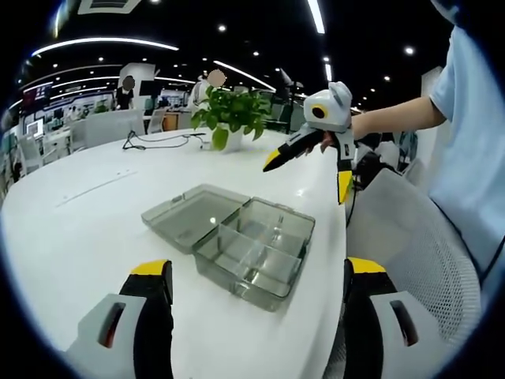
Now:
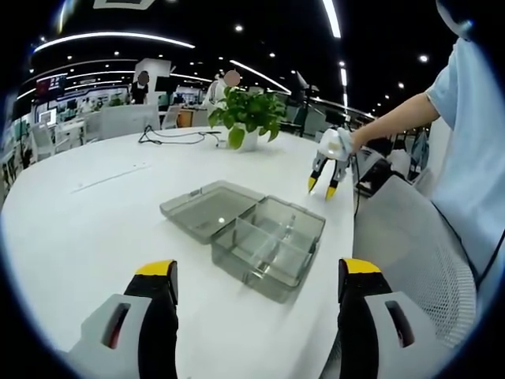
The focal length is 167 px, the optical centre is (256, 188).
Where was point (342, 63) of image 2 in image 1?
[326, 59]
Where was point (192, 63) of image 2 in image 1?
[175, 65]
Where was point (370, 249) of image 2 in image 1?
[363, 246]
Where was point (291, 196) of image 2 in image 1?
[277, 196]
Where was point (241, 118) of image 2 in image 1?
[224, 118]
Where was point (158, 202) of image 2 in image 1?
[140, 212]
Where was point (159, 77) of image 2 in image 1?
[144, 81]
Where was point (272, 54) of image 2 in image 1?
[256, 53]
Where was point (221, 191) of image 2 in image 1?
[204, 195]
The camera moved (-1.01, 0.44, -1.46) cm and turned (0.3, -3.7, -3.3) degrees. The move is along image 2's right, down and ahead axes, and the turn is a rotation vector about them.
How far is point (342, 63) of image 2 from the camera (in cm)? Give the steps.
Match in image 1: (326, 59)
Lens distortion: too large to triangulate
Depth by eye ≈ 279.8 cm
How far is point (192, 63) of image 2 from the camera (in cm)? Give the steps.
Match in image 1: (175, 65)
Lens distortion: too large to triangulate
Depth by eye ≈ 374.0 cm
